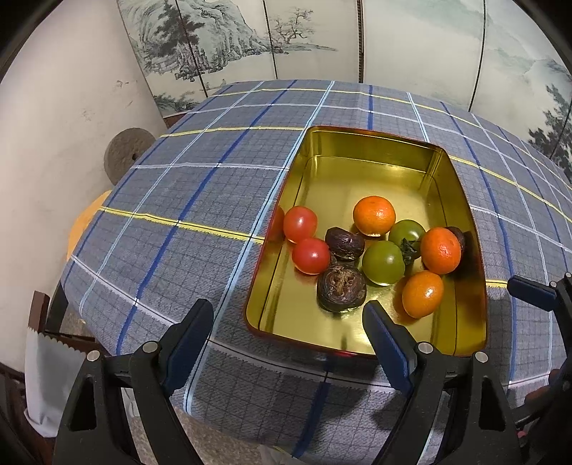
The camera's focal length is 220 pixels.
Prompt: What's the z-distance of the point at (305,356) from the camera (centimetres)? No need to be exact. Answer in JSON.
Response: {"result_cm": 15}

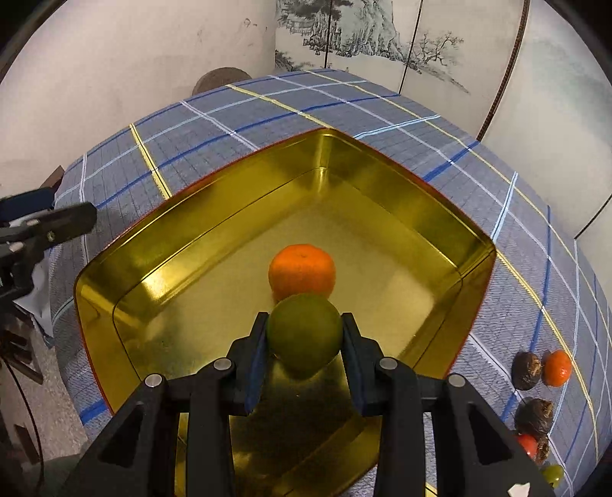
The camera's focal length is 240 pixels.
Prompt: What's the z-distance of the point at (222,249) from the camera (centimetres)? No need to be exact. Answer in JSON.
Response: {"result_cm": 17}

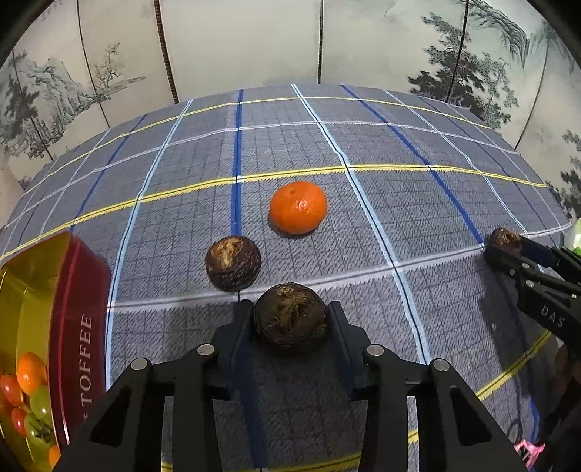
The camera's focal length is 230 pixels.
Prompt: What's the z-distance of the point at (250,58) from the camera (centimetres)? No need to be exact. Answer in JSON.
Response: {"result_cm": 56}

